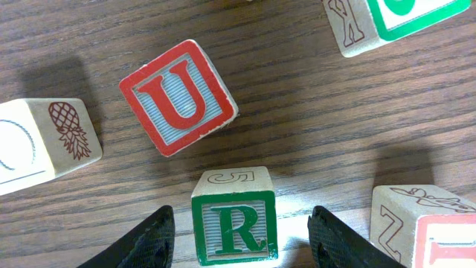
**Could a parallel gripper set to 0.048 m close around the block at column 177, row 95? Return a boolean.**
true

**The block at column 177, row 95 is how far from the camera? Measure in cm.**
7.9

